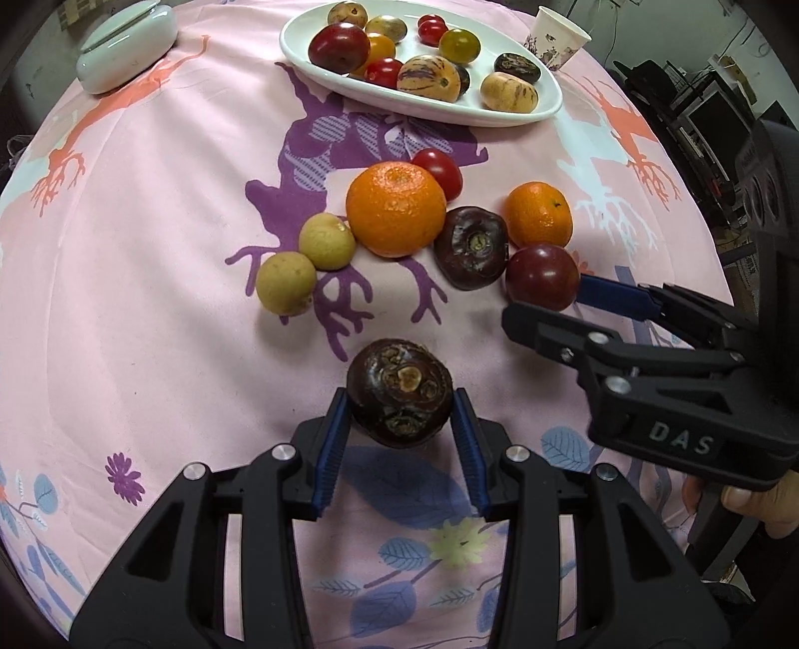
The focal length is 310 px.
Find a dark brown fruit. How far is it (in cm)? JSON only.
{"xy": [398, 386], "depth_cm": 10.9}
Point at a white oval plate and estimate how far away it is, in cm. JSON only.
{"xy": [467, 111], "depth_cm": 15.2}
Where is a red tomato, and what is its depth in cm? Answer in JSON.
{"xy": [434, 161], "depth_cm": 14.8}
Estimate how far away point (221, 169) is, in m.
0.148
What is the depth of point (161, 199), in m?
0.135
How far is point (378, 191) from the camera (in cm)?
12.3
